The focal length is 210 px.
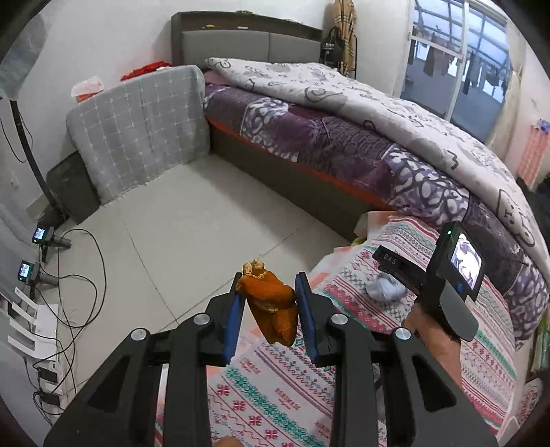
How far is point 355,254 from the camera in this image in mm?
353

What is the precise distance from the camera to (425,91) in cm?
171.5

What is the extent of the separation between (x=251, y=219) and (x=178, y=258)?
0.960 feet

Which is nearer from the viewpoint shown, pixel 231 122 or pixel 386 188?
pixel 386 188

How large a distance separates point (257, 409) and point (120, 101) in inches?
41.38

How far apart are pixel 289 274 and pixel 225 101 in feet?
2.533

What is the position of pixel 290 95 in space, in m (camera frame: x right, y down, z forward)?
(0.075, -0.511, 0.704)

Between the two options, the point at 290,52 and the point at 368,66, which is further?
the point at 368,66

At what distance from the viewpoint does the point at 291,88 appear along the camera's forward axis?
70.7cm

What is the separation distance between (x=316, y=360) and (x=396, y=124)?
0.665 m

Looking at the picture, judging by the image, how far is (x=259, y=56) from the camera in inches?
47.52

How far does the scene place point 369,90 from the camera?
1.211 meters

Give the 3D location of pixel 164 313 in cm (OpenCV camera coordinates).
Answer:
(-30.0, 24.0, 50.7)

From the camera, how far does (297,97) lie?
0.686 meters

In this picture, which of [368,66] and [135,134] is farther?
[368,66]

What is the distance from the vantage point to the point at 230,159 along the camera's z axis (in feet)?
3.303

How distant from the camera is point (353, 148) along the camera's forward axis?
522 millimetres
